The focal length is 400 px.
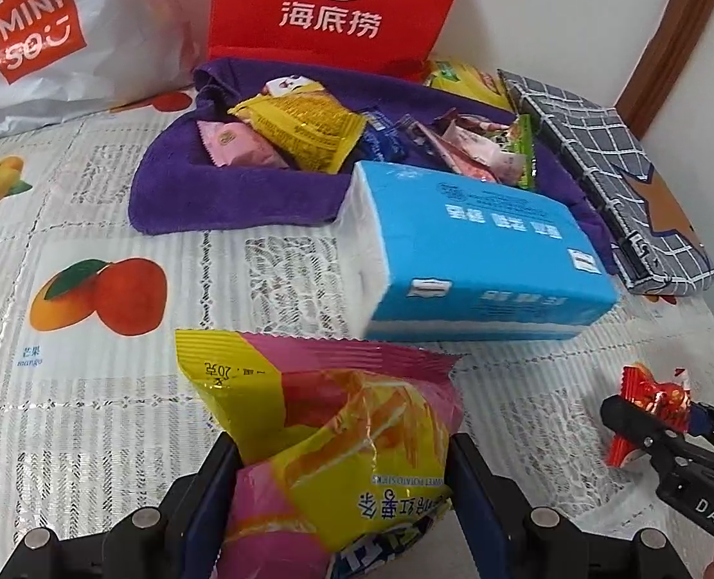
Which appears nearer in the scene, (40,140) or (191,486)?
(191,486)

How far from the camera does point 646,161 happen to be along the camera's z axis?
46.4 cm

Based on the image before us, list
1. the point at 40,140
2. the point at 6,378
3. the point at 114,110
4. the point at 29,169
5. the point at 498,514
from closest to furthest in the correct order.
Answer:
the point at 498,514 → the point at 6,378 → the point at 29,169 → the point at 40,140 → the point at 114,110

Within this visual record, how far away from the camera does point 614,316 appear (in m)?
0.28

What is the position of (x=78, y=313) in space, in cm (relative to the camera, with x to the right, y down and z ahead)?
(-14.4, 0.8, 16.7)

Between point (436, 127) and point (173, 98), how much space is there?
0.849 ft

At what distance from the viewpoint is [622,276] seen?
320 mm

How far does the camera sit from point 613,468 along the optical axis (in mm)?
185

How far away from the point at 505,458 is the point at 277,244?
0.565 ft

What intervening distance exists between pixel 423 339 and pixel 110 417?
0.16 meters

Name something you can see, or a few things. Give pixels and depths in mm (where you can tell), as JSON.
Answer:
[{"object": "fruit-print tablecloth", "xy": [29, 407], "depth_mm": 130}, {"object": "white shopping bag", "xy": [42, 15]}, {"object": "purple towel", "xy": [222, 194], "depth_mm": 211}, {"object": "blue tissue pack", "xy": [472, 252], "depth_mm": 178}]

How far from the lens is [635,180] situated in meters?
0.44

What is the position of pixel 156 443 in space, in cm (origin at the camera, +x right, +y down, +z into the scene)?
(-8.5, 6.3, 14.2)

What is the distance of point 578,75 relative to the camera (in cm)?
52.4

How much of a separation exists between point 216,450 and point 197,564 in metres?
0.03

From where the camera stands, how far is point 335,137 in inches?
8.28

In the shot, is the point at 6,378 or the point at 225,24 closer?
the point at 6,378

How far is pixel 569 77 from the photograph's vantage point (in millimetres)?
528
